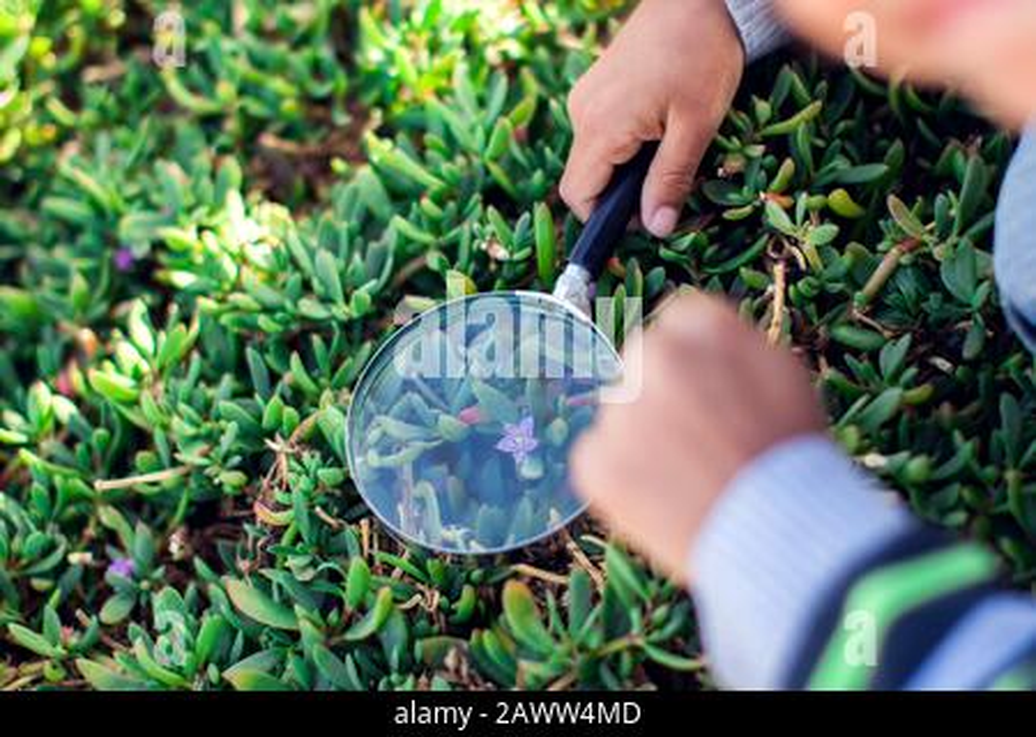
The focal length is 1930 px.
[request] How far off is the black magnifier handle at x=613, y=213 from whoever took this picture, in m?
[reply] Close to 0.622 m.
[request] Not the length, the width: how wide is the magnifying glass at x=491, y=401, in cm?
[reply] I'd say 8.0 cm.
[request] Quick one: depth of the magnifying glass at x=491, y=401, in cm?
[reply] That's 60.2 cm.
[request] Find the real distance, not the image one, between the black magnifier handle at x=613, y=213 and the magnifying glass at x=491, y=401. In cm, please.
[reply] 7.5 cm
